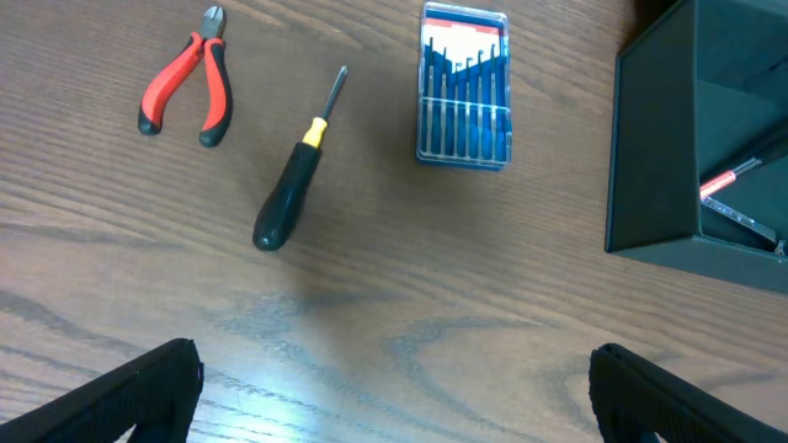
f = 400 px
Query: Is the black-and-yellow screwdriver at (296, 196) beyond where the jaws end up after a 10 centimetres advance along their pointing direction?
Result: yes
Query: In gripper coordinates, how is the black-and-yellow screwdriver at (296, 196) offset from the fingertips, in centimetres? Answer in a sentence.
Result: The TCP reaches the black-and-yellow screwdriver at (296, 196) after a tool-frame translation of 7 centimetres to the left, 3 centimetres down and 18 centimetres forward.
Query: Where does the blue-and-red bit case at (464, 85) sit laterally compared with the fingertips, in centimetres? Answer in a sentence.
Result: The TCP must translate sideways to align with the blue-and-red bit case, by 5 centimetres to the right.
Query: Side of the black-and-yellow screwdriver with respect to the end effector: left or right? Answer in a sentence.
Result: With the gripper as reference, the black-and-yellow screwdriver sits to the left.
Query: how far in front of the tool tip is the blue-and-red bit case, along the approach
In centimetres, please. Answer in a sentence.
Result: The blue-and-red bit case lies ahead of the gripper tips, along the gripper axis, by 25 centimetres.
